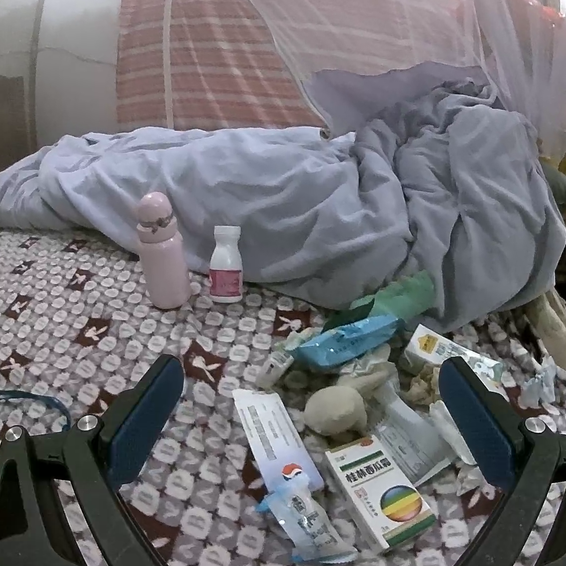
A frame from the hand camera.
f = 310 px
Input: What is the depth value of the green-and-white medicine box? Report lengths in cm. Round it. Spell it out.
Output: nineteen centimetres
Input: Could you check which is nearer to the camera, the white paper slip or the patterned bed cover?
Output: the white paper slip
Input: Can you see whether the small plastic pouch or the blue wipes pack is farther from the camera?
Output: the blue wipes pack
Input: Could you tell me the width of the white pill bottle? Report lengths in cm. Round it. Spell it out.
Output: five centimetres
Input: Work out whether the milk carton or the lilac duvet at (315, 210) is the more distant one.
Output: the lilac duvet
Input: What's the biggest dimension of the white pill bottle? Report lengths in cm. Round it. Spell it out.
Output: eleven centimetres
